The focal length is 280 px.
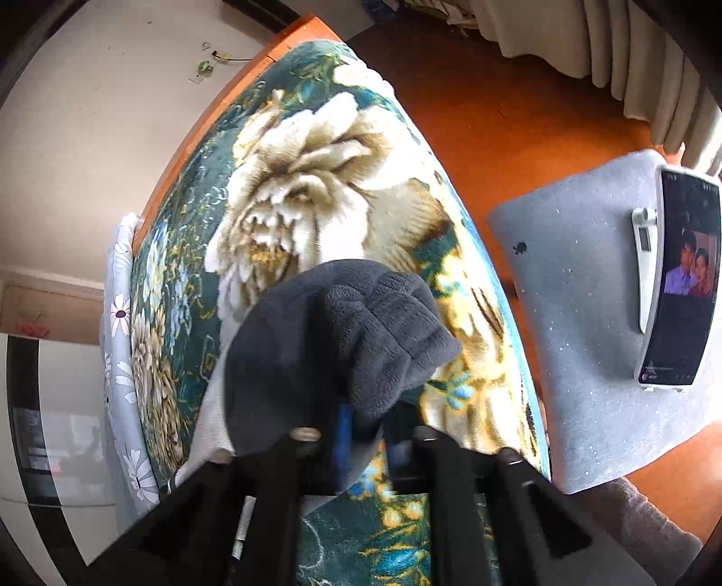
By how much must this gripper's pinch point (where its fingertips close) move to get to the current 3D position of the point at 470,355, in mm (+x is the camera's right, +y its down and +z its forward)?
(57, -12, 8)

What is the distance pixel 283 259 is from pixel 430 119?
69.3cm

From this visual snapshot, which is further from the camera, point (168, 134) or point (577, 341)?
point (168, 134)

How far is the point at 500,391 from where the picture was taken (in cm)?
13.2

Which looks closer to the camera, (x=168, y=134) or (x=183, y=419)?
(x=183, y=419)

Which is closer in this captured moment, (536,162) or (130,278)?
(536,162)

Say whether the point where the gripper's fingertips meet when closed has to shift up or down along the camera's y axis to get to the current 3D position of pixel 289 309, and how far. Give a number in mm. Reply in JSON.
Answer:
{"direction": "up", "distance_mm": 36}

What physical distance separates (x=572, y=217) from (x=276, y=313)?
9.98 inches

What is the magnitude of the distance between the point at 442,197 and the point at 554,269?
0.388ft

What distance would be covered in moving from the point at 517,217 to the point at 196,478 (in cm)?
28.9

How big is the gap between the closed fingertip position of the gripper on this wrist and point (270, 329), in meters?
0.056

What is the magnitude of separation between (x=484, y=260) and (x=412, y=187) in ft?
0.232

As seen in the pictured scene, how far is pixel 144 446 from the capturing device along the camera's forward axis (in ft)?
1.491

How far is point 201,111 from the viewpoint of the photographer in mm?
1122

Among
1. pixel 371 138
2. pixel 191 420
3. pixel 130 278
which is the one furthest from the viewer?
pixel 130 278

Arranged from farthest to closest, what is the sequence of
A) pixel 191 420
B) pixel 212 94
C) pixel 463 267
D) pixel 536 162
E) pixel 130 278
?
pixel 212 94 > pixel 130 278 > pixel 536 162 > pixel 191 420 > pixel 463 267

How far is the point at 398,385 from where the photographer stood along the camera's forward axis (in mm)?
106

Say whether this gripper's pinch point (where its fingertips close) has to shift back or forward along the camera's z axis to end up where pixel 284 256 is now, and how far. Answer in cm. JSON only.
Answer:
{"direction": "forward", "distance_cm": 8.0}

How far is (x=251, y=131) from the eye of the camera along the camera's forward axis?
0.893 ft

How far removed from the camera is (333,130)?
20.3cm

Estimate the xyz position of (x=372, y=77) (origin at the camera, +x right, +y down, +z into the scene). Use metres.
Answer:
(0.014, -0.262, 0.232)

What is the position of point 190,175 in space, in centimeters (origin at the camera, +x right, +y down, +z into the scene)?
(-30.0, -23.7, 38.0)

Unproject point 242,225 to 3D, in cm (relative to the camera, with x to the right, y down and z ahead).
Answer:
(-11.7, -8.3, 24.9)

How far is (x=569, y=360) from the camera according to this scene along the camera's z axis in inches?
7.02

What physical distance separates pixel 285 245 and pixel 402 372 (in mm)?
148

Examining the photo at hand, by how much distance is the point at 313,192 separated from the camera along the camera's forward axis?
0.658 feet

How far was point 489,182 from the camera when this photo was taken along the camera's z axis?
1.745 feet
